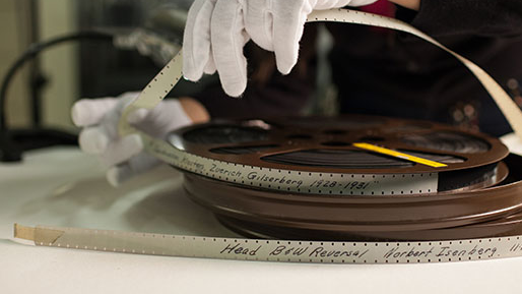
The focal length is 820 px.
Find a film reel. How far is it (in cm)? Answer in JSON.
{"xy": [338, 156], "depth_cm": 68.1}
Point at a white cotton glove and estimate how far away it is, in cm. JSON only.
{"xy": [276, 0], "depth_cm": 62.0}
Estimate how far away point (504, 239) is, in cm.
62.2
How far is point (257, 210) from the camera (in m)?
0.630
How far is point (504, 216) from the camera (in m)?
0.640
